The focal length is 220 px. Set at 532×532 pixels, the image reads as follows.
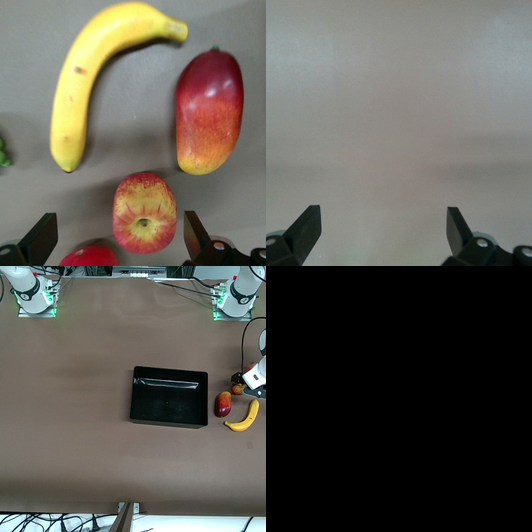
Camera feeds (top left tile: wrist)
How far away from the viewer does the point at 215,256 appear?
96 millimetres

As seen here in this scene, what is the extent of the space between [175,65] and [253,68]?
87 millimetres

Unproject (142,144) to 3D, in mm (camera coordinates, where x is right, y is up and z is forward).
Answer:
(11, -14, 245)

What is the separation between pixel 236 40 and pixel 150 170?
171mm

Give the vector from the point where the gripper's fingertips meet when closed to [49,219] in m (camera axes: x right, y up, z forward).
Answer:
(-0.045, 0.008, -0.027)

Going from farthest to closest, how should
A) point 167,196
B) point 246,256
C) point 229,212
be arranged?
point 229,212
point 167,196
point 246,256

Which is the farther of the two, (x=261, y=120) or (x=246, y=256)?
(x=261, y=120)

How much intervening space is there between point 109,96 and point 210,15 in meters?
0.135

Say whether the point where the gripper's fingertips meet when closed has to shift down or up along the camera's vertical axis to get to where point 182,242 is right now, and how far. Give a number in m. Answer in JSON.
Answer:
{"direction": "down", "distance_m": 0.073}

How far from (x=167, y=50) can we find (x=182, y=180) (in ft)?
0.485

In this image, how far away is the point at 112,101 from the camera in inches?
9.31

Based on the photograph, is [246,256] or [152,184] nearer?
[246,256]

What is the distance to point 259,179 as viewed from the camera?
25.4 centimetres

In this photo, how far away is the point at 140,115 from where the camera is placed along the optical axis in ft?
0.784

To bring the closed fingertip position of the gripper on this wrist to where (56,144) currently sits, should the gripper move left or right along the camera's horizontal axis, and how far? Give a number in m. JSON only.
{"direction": "left", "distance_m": 0.066}

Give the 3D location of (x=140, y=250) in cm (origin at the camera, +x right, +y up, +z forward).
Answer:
(0.7, -11.0, 19.9)

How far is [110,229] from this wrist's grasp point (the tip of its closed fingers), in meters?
0.114

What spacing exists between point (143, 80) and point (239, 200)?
18.5 centimetres

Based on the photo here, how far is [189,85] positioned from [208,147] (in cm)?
5.9

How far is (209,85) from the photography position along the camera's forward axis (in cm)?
18.3

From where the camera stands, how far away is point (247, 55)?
0.231 meters

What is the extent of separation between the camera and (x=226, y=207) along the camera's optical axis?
0.260m

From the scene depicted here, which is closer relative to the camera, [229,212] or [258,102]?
[258,102]

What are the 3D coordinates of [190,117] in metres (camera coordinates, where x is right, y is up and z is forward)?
(0.051, 0.014, 0.193)

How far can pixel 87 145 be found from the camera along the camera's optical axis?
0.244m

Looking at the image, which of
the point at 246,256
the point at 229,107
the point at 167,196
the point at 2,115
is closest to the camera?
the point at 246,256

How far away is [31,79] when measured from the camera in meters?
0.232
